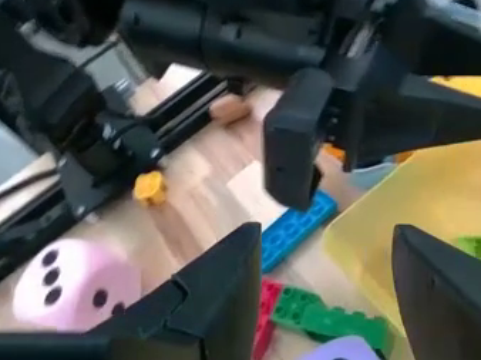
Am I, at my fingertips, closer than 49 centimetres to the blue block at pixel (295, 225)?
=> Yes
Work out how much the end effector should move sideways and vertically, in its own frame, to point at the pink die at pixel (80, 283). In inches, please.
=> Left 7.4 inches, down 7.1 inches
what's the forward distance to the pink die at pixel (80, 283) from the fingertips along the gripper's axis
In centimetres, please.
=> 23.7 centimetres
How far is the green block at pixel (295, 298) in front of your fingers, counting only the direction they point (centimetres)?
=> 21.9 centimetres
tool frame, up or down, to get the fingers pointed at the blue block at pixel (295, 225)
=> Down
